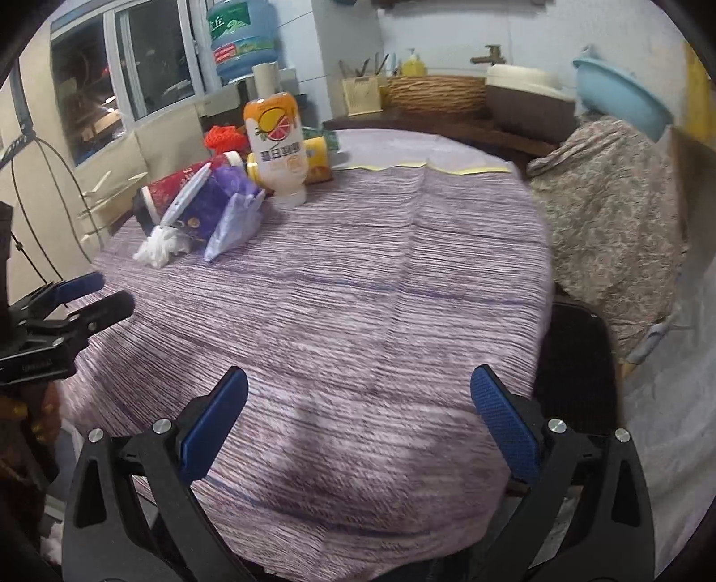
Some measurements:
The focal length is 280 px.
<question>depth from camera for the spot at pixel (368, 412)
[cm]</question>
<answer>13.6</answer>
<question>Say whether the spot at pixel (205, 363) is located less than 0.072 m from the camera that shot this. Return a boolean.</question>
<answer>False</answer>
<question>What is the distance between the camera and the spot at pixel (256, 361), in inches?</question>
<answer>6.6</answer>
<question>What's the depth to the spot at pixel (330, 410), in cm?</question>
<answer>13.9</answer>
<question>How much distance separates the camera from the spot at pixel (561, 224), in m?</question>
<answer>0.544</answer>
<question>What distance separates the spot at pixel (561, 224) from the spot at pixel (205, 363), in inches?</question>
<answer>29.9</answer>
